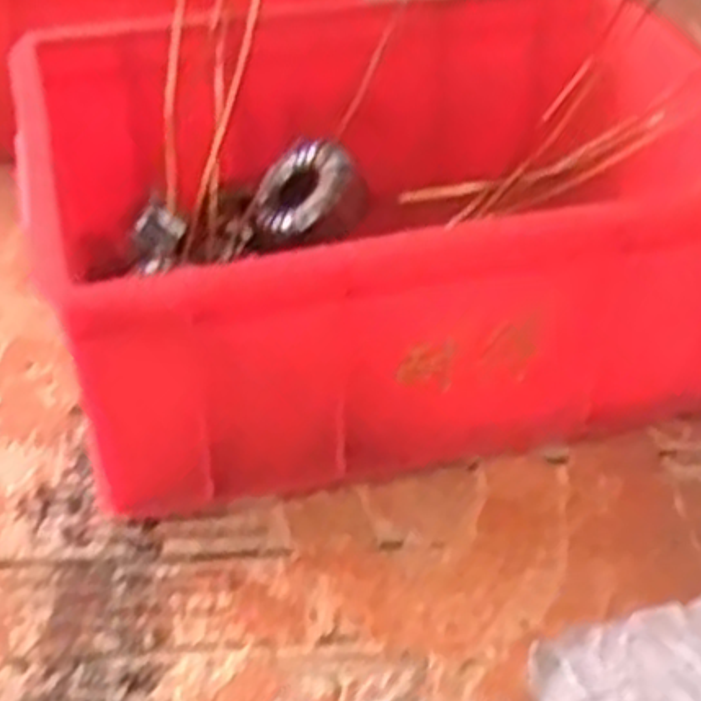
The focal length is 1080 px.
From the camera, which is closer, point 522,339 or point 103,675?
point 103,675

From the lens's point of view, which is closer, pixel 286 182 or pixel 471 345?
pixel 471 345

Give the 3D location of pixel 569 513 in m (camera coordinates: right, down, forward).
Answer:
(0.115, 0.086, 0.565)

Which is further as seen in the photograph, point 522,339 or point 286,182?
point 286,182

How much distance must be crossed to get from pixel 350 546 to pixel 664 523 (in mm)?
165

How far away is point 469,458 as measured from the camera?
0.60 meters

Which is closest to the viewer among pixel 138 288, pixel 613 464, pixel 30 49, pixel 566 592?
pixel 138 288

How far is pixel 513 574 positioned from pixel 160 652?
0.18 meters

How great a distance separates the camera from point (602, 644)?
497mm

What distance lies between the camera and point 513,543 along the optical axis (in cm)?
54.9

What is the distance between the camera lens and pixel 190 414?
1.751ft

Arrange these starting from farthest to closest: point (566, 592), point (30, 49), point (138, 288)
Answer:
point (30, 49)
point (566, 592)
point (138, 288)

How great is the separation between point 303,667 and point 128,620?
89 millimetres

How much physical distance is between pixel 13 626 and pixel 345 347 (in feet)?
0.68

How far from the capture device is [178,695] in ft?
1.57

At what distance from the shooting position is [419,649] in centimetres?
49.7

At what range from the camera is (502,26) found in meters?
0.75

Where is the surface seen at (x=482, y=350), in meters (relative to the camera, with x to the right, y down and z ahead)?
(0.068, 0.000, 0.555)

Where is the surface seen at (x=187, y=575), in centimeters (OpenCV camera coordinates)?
(-8.2, 11.3, 53.3)

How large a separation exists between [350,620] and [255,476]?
0.323 feet

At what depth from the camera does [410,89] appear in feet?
2.49

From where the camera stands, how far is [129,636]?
504mm

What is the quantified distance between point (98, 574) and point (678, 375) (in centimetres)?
32.8
